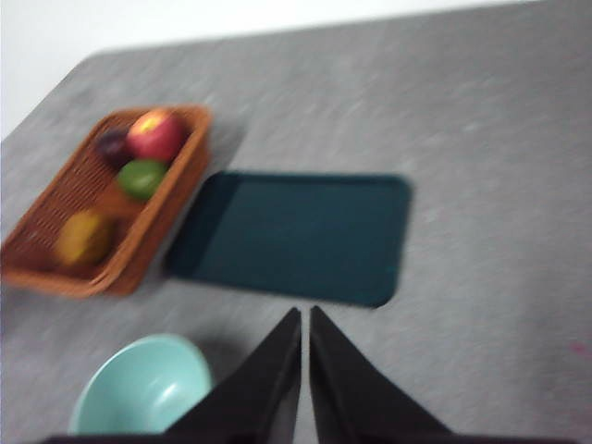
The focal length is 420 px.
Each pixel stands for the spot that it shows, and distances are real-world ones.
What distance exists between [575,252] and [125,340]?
439mm

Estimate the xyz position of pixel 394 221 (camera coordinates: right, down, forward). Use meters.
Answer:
(0.094, 0.001, 0.428)

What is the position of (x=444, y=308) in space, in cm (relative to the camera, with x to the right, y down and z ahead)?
(12.2, 7.6, 36.3)

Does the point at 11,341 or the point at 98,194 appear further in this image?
the point at 98,194

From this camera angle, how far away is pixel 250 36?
0.771 meters

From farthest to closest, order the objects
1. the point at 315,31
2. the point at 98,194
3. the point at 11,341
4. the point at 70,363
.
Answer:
the point at 315,31 > the point at 98,194 > the point at 11,341 > the point at 70,363

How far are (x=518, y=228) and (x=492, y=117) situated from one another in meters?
0.157

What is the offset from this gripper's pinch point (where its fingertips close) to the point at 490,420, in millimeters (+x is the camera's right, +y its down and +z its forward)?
(135, 115, 181)

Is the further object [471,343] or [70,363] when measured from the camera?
[70,363]

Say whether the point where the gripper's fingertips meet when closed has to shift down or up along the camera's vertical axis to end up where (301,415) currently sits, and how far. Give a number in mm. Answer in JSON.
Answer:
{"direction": "down", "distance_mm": 130}

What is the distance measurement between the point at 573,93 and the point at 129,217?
552 millimetres

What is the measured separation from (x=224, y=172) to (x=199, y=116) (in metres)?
0.078

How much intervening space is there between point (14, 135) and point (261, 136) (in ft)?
1.799

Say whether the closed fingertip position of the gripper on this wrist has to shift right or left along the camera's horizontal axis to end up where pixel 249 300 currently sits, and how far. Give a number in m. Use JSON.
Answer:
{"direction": "left", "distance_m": 0.056}

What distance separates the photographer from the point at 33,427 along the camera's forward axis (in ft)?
1.334

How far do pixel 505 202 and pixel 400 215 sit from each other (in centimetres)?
10.1

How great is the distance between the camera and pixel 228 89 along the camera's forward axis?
680 millimetres

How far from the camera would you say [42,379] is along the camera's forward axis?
438mm

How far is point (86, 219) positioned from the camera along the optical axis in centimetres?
48.5

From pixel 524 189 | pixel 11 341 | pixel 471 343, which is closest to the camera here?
pixel 471 343

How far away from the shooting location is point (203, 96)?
0.689 metres

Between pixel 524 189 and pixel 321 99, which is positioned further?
pixel 321 99

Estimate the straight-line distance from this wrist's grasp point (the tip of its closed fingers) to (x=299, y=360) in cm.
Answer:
1.6

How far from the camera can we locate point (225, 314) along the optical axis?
16.65 inches

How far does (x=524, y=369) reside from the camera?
1.041 feet

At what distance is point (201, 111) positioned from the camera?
1.781 feet

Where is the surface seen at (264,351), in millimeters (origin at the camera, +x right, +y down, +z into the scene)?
(-9, 29, 94)
